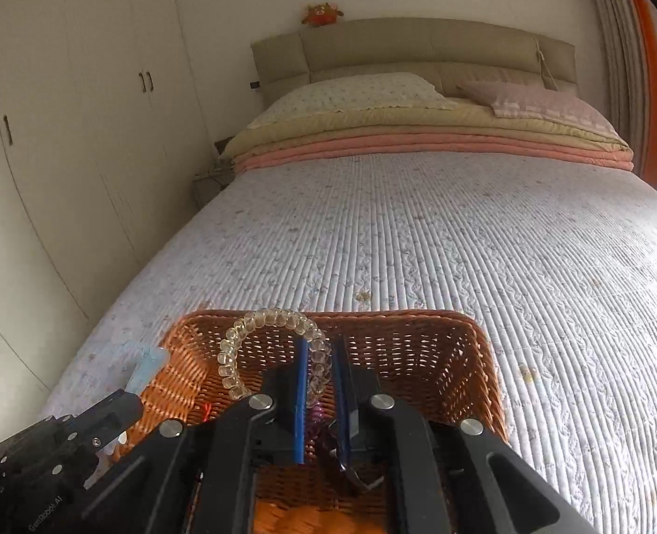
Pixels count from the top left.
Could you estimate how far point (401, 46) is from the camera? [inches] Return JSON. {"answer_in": 43.3}
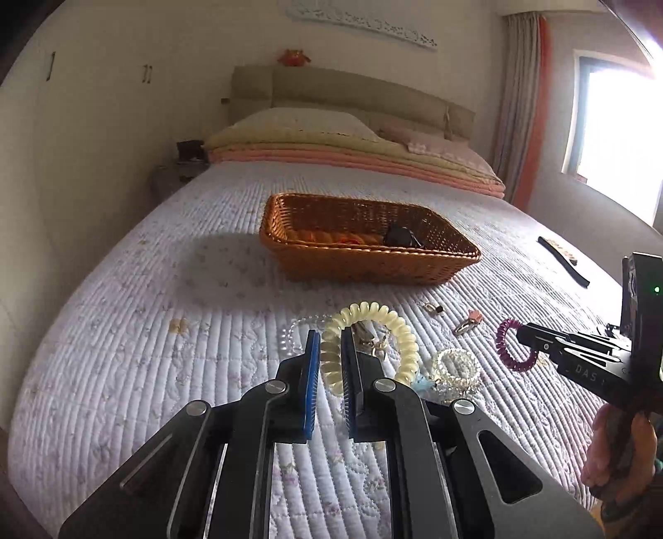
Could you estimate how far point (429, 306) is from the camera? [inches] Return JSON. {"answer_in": 11.5}
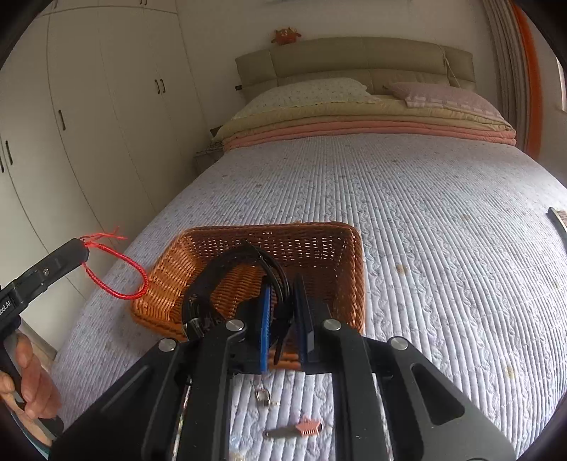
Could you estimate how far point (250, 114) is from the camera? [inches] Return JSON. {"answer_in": 38.5}
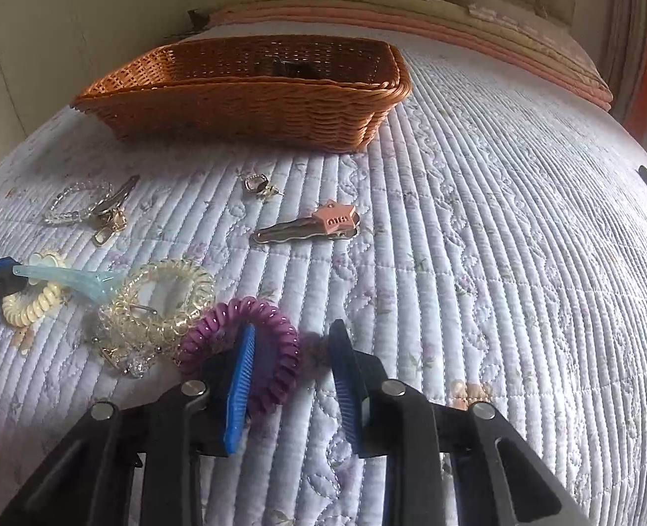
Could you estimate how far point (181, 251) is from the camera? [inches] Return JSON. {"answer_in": 6.0}
